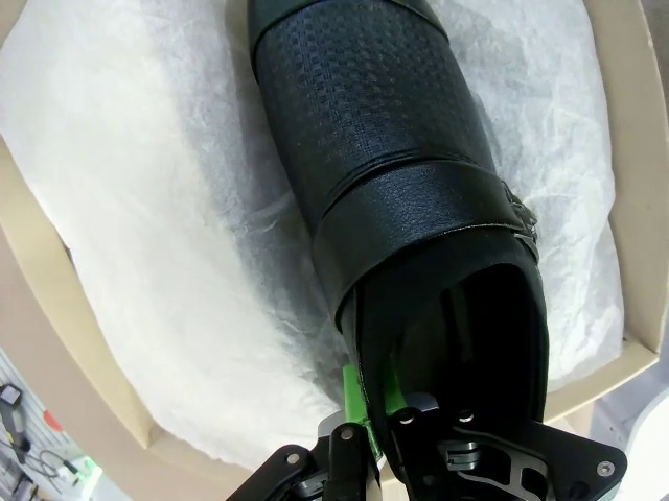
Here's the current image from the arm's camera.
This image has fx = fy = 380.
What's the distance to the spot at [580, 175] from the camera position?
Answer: Its depth is about 6.1 inches.
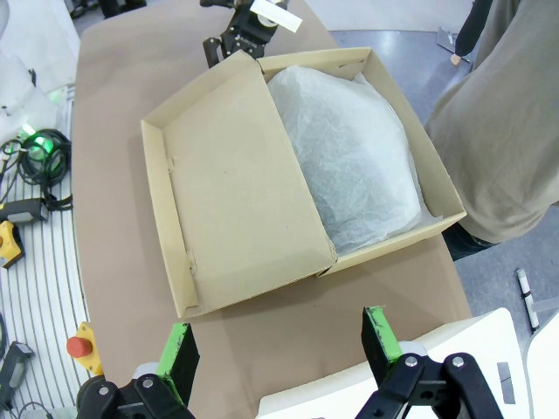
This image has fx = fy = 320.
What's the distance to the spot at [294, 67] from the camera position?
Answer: Its depth is about 18.6 inches.
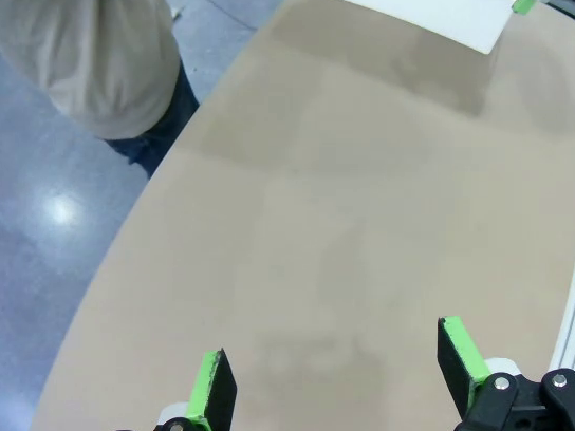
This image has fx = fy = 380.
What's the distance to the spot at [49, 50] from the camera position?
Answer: Its depth is about 17.0 inches.
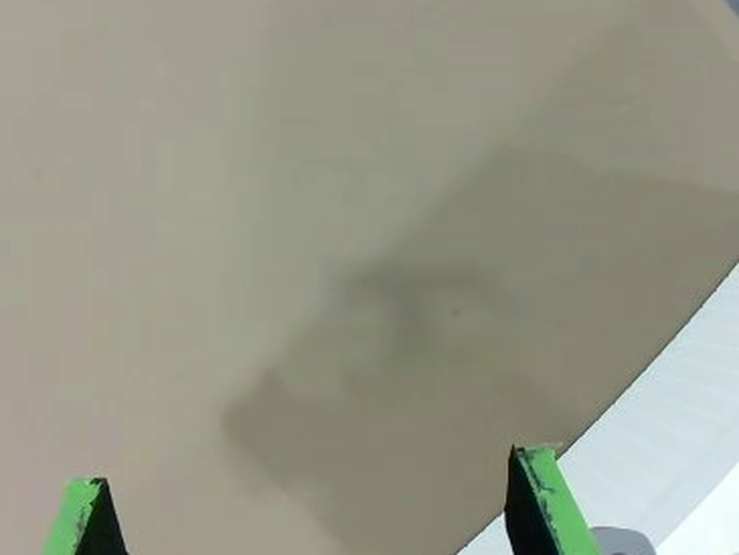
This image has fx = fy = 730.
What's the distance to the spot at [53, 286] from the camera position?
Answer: Its depth is about 14.2 inches.
